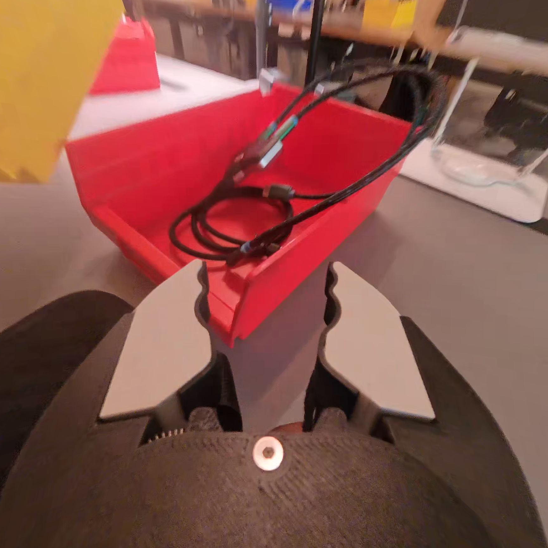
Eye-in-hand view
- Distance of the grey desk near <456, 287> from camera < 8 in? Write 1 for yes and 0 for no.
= 0
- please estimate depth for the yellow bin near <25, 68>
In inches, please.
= 7.3
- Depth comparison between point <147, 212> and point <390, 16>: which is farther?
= point <390, 16>
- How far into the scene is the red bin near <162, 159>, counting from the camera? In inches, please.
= 10.8
